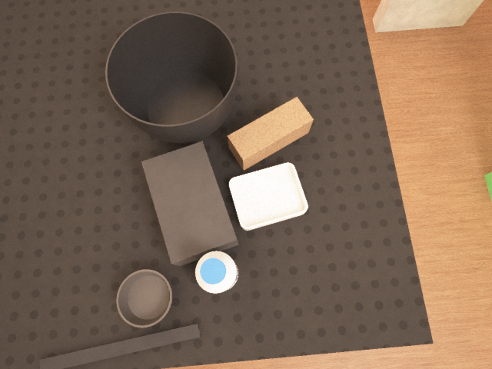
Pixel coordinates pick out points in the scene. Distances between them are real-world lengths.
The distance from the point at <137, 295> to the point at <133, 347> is 6.9 centimetres.
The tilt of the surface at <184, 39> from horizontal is 81°.
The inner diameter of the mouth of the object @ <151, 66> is 17.9 centimetres.
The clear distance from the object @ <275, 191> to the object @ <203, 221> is 1.2 centimetres.
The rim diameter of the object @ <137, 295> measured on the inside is 7.2 centimetres.
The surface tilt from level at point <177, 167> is 0°.
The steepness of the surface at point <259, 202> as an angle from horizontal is 0°.
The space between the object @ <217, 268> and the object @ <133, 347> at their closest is 5.1 centimetres.
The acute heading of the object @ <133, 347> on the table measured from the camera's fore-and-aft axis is 80°.
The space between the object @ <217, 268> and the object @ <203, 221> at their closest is 0.5 centimetres.
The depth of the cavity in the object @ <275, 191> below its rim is 1.3 centimetres.
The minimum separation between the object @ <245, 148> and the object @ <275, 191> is 1.1 centimetres.
